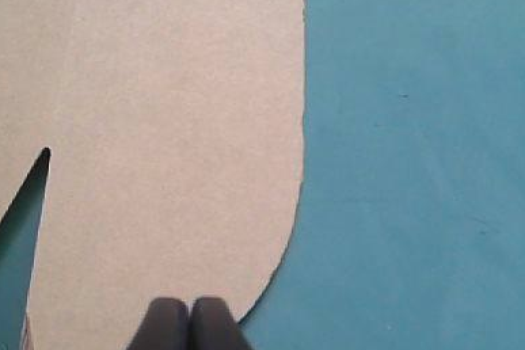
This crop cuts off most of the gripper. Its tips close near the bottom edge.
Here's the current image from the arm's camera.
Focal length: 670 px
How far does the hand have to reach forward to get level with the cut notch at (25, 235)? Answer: around 4.8 in
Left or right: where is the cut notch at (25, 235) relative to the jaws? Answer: left
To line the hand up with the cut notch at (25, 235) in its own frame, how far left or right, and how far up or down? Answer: left 2.3 in; down 1.5 in
